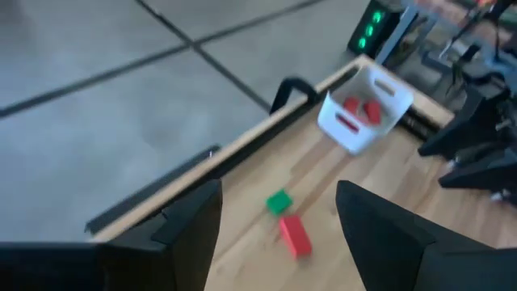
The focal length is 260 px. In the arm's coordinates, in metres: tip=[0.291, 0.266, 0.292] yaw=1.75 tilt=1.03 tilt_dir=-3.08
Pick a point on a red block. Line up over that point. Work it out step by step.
Red block: at (295, 235)
Where the gripper would land: below the image
Offset right in the image ≈ 0.102 m
Offset up in the image ≈ 0.094 m
Image right, in the arm's axes = (cos(yaw), sin(yaw)) = (cos(1.75), sin(1.75)) = (-0.178, 0.984)
Image up, in the arm's axes = (-sin(yaw), cos(yaw)) = (-0.984, -0.178)
Move = offset right × image right + offset up × image up = 0.102 × (-0.178, 0.984) + 0.094 × (-0.984, -0.178) = (-0.111, 0.084) m
Target = tip + move = (0.291, 0.266) + (-0.111, 0.084) = (0.180, 0.350) m
Distance to move = √((-0.111)² + 0.084²) = 0.139 m
Lined up before moving (within 0.02 m)? 0.139 ≥ 0.02, so no
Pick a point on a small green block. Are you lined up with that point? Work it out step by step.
Small green block: at (279, 201)
Where the gripper would land: below the image
Offset right in the image ≈ 0.076 m
Offset up in the image ≈ 0.147 m
Image right, in the arm's axes = (cos(yaw), sin(yaw)) = (cos(1.75), sin(1.75)) = (-0.178, 0.984)
Image up, in the arm's axes = (-sin(yaw), cos(yaw)) = (-0.984, -0.178)
Move = offset right × image right + offset up × image up = 0.076 × (-0.178, 0.984) + 0.147 × (-0.984, -0.178) = (-0.158, 0.049) m
Target = tip + move = (0.291, 0.266) + (-0.158, 0.049) = (0.133, 0.315) m
Distance to move = √((-0.158)² + 0.049²) = 0.165 m
Lined up (within 0.02 m)? 0.165 ≥ 0.02, so no
